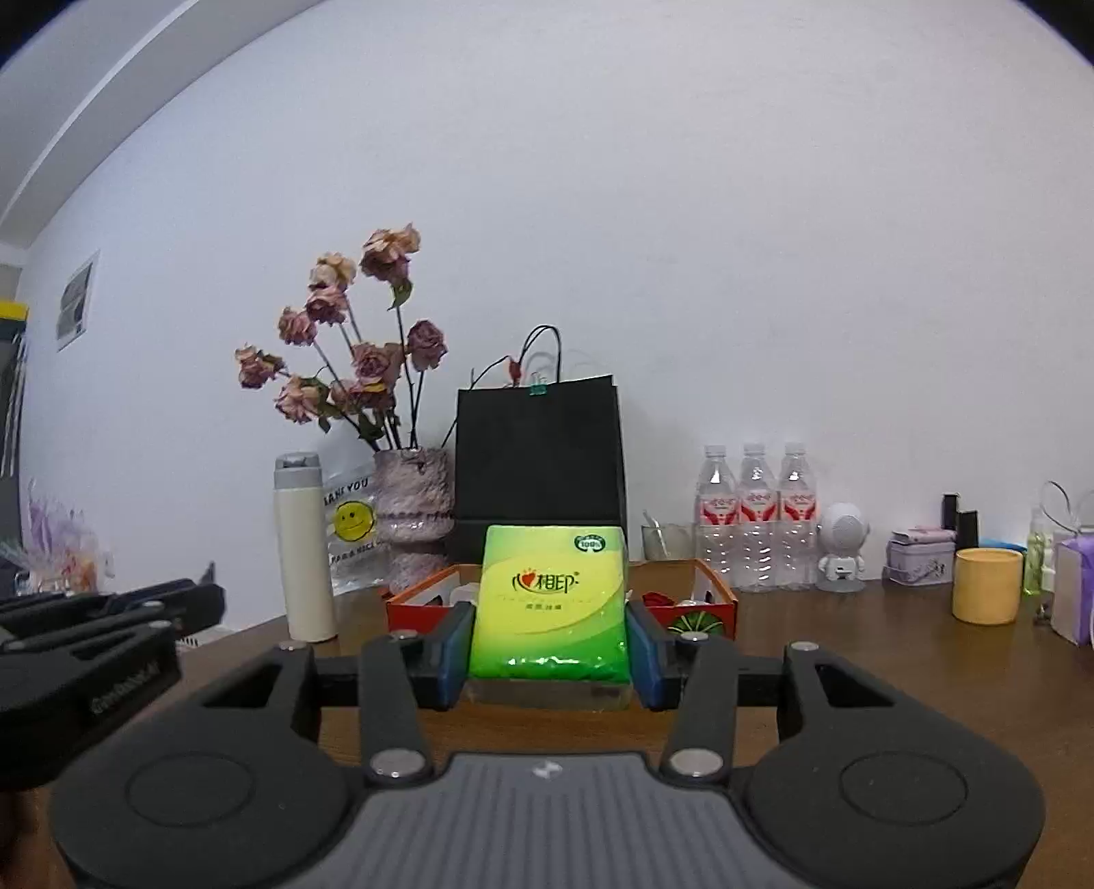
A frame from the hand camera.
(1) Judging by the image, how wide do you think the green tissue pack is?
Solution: about 0.039 m
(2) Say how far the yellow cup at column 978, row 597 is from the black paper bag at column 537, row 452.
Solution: about 0.623 m
